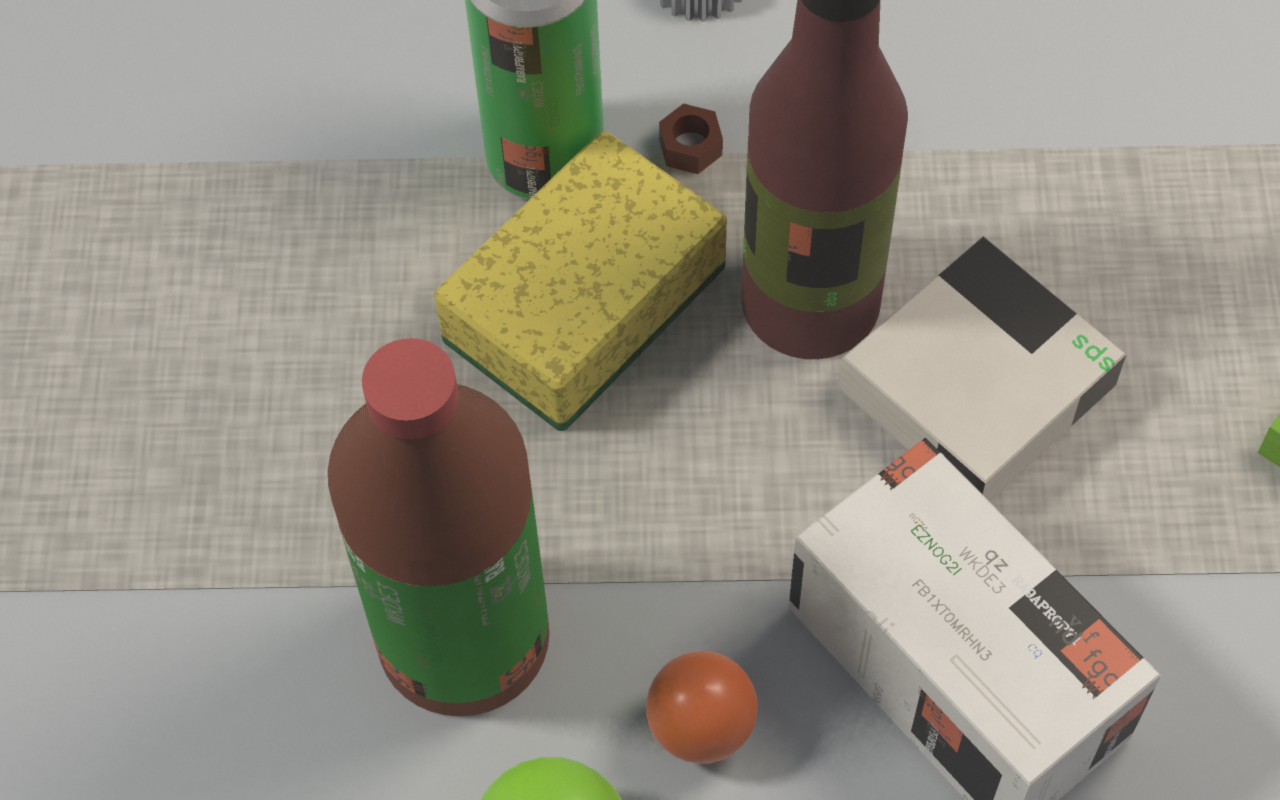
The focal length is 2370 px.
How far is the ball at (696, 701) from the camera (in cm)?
88.9
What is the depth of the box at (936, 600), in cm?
89.4
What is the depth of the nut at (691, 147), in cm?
107.7
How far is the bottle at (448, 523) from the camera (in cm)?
82.3
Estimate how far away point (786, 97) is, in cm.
86.6
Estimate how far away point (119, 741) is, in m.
0.928
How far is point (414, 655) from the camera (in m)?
0.879
